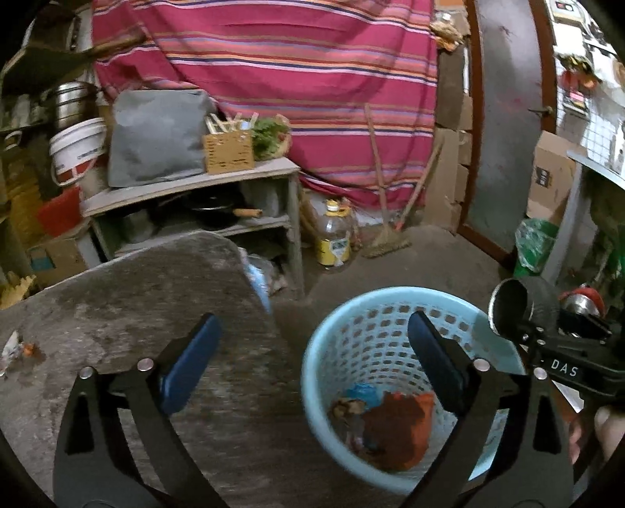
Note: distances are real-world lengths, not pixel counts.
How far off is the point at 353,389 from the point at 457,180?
1.498 meters

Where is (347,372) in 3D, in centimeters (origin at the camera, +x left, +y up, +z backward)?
(-5.3, -18.5, -32.8)

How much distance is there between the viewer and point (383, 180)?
128.1cm

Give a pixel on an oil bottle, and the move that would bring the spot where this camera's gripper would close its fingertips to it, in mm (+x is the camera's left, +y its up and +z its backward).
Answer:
(332, 238), offset (-91, 85, -957)

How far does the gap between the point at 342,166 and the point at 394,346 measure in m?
1.041

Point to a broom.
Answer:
(386, 238)

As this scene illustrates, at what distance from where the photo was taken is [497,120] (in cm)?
92.4

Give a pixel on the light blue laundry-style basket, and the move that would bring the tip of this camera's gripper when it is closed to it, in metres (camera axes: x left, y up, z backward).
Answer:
(351,312), offset (-0.046, -0.039, -0.144)

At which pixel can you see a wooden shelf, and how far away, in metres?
[187, 186], 0.638 metres

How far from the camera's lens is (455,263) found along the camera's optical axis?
1192 mm

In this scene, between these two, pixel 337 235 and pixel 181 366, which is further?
pixel 337 235

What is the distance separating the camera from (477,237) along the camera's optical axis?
129.9cm

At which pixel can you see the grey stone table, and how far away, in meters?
(129, 312), 0.265 meters

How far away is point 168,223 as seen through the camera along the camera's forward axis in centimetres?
84.9

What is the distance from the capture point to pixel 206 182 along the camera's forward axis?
0.653m

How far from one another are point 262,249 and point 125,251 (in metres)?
0.581

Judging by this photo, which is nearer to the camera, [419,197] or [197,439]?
[197,439]

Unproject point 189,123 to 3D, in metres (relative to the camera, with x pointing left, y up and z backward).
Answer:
(0.394, 0.403, -0.622)

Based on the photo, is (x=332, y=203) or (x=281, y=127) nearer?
(x=281, y=127)

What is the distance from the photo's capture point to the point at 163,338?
23.5cm

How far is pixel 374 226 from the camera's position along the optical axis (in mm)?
1406

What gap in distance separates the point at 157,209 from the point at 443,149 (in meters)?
1.635
